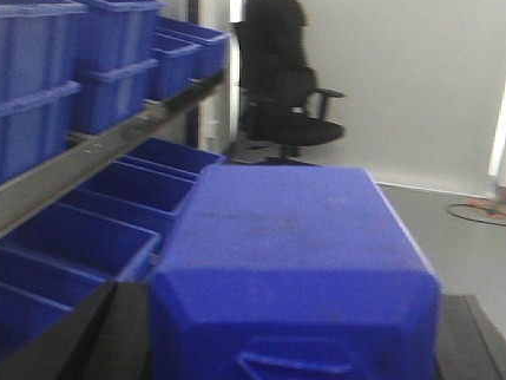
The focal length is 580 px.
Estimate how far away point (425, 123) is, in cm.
451.9
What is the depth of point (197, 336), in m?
0.078
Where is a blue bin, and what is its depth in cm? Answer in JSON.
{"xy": [294, 294], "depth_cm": 8.1}
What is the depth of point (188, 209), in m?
0.110
